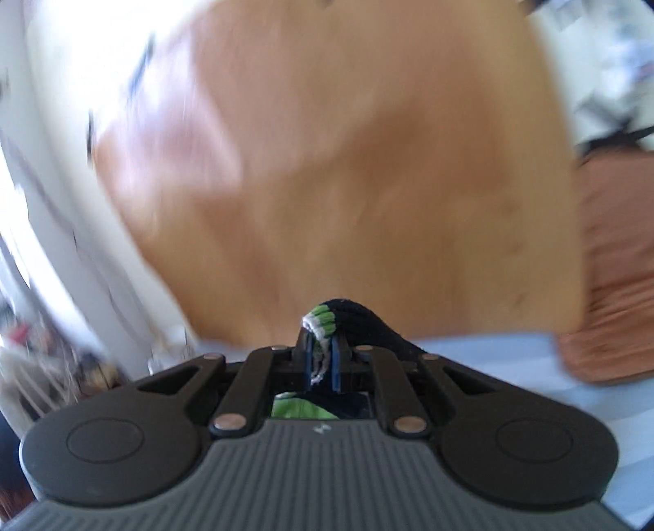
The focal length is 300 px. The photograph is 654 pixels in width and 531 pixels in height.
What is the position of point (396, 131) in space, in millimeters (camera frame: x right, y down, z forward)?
(69, -134, 266)

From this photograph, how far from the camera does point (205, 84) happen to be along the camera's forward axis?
297 millimetres

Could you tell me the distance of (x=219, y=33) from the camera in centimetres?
25.4

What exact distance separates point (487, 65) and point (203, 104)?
12.42 inches

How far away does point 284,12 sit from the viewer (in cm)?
22.5

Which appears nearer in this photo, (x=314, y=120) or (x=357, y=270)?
(x=314, y=120)

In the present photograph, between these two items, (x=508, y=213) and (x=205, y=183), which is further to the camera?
(x=205, y=183)

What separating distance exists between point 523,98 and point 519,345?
292 mm

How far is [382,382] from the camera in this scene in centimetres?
7.4

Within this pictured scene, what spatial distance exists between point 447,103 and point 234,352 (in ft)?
1.801

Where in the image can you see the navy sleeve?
[368, 322]

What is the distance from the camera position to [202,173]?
37.0 centimetres

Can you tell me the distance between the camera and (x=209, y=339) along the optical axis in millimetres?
606

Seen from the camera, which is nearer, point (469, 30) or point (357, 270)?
point (469, 30)

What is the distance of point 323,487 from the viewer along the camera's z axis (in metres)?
0.041

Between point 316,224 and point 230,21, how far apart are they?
269mm

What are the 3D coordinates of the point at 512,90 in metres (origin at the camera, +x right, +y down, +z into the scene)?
(0.167, -0.161, 0.197)

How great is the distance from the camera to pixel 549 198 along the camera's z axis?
231 millimetres
